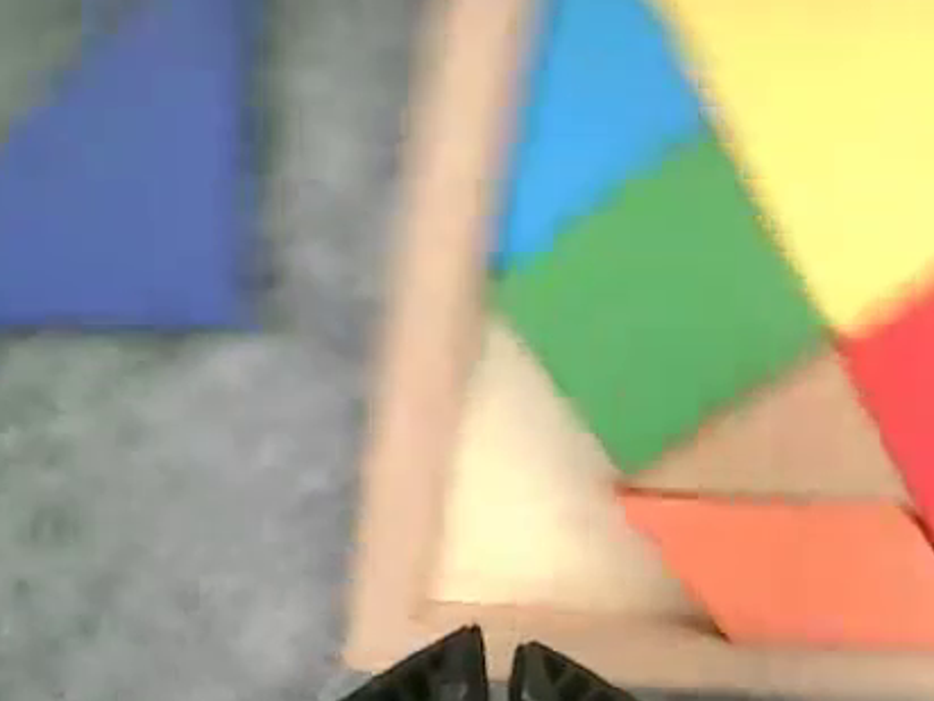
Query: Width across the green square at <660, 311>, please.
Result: 3.7 cm
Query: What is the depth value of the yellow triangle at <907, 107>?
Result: 14.5 cm
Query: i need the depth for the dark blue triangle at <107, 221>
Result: 13.6 cm
